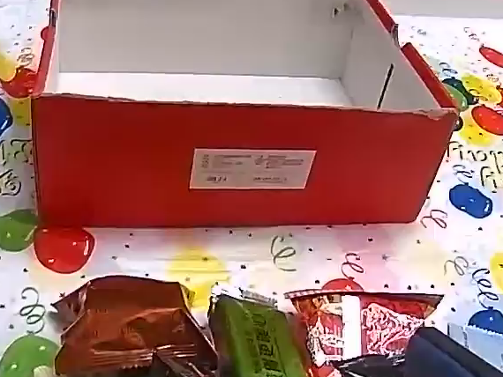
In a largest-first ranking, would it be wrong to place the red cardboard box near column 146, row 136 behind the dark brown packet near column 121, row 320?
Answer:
Yes
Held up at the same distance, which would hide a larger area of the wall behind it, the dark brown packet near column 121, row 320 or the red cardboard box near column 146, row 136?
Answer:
The red cardboard box
